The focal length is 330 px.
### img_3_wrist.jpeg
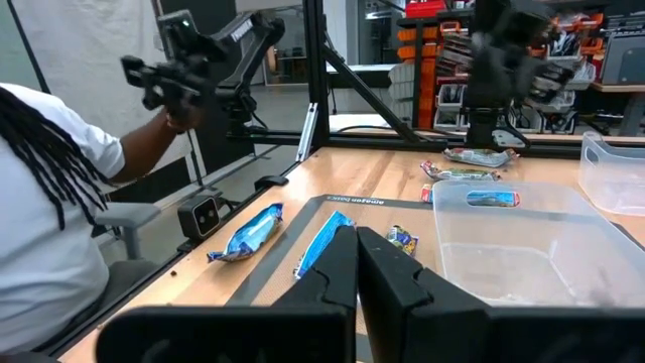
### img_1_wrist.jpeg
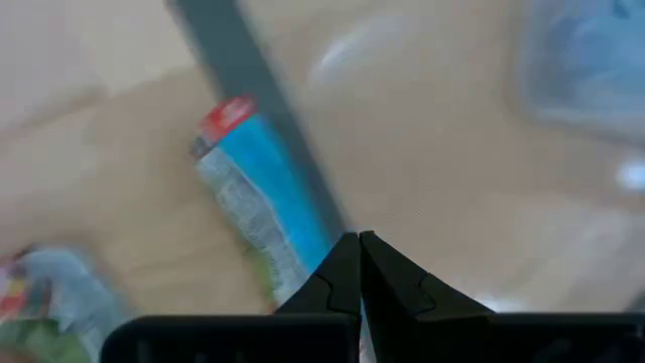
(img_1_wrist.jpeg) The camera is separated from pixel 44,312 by 11.6 cm.
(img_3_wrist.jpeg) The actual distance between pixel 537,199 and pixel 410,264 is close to 35.4 cm.
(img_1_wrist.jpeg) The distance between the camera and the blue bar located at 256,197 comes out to 12.6 cm.
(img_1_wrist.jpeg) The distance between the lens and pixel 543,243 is 22.6 cm.
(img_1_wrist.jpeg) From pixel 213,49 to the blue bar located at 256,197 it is 6.5 cm.
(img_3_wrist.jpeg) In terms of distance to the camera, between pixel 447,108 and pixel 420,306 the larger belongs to pixel 447,108.
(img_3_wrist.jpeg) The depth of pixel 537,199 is 35.6 cm.
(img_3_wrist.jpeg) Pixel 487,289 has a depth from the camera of 31.9 cm.
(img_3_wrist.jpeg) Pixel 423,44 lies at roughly 274.9 cm from the camera.
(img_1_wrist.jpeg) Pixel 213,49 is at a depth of 13.6 cm.
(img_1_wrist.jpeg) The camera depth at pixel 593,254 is 24.7 cm.
